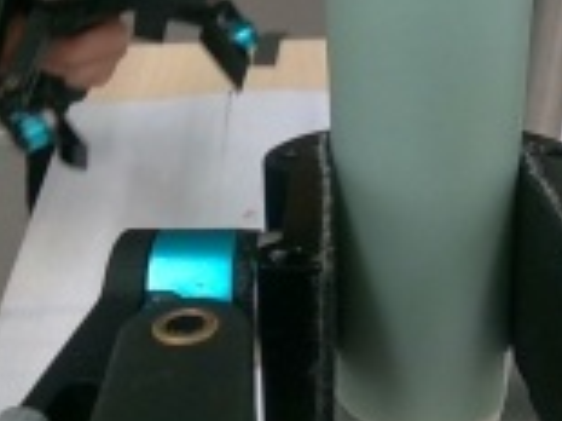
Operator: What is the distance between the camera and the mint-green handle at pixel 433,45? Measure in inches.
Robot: Approx. 3.1 inches
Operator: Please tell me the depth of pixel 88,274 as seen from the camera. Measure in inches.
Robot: Approx. 19.5 inches
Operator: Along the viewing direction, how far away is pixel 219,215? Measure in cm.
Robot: Approx. 52.1 centimetres
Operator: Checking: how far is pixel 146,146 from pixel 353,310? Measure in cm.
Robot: Approx. 49.4 centimetres
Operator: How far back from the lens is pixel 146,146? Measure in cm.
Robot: Approx. 57.6 centimetres
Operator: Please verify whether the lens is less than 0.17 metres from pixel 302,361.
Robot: Yes
